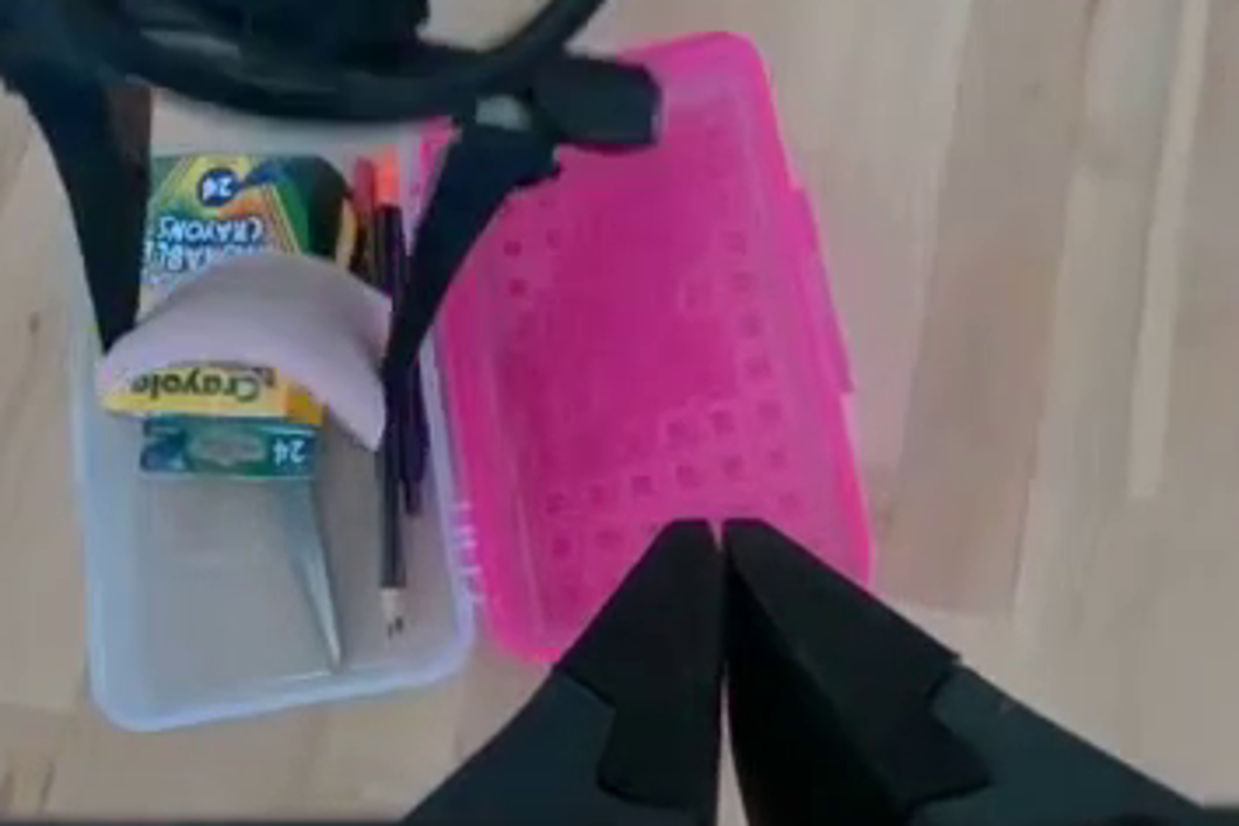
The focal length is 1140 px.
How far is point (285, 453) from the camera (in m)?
0.420
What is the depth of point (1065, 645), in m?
0.406
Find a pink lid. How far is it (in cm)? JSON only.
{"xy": [642, 365], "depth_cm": 43.3}
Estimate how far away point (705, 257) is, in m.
0.439
